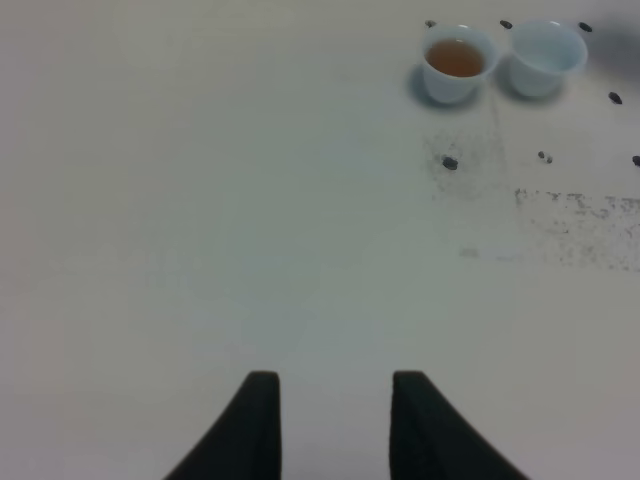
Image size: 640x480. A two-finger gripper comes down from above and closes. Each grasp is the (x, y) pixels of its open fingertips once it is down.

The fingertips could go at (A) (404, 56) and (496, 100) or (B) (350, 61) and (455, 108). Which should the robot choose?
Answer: A

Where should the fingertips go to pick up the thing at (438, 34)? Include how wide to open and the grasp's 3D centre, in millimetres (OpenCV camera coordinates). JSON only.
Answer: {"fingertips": [[399, 63], [500, 93]], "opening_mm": 79, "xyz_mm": [94, -125, 461]}

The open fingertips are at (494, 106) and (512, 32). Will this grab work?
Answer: No

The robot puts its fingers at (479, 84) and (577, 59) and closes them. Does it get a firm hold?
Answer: No

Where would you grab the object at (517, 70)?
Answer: [[487, 52], [584, 92]]

